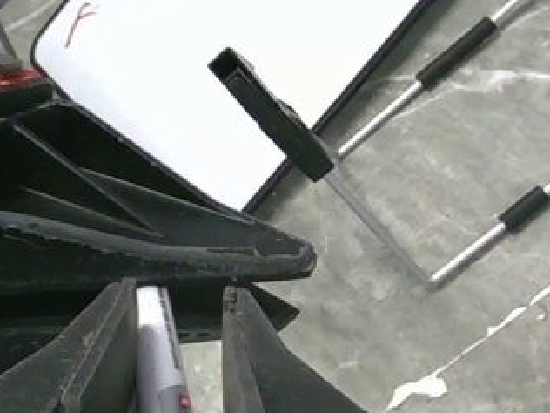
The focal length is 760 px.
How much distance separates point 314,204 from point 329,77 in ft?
0.269

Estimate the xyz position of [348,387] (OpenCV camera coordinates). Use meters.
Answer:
(0.040, 0.100, 0.421)

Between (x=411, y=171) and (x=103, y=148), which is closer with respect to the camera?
(x=103, y=148)

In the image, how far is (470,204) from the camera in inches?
16.79

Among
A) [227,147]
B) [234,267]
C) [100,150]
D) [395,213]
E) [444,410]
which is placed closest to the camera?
[234,267]

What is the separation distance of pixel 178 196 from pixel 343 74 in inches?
11.84

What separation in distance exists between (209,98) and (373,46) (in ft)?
0.407

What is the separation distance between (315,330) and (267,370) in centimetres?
34.7

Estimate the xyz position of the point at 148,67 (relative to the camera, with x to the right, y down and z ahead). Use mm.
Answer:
(-97, -106, 570)

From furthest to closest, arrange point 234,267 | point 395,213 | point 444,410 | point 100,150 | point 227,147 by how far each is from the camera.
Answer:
point 227,147
point 395,213
point 444,410
point 100,150
point 234,267

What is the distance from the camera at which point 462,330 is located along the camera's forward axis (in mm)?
406

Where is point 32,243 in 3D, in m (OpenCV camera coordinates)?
(-0.050, 0.007, 0.151)

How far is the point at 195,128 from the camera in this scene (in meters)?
0.529

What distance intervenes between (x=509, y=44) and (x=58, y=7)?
387mm

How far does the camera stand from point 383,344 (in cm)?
42.1

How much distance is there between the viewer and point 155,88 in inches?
22.02

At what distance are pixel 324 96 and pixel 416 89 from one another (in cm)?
5.6

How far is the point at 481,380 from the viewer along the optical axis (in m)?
0.393

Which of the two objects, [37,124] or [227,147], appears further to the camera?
[227,147]

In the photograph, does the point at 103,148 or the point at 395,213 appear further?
the point at 395,213

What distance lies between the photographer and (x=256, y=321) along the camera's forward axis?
4.73 inches

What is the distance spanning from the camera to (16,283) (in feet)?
0.499

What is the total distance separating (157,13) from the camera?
0.584 metres
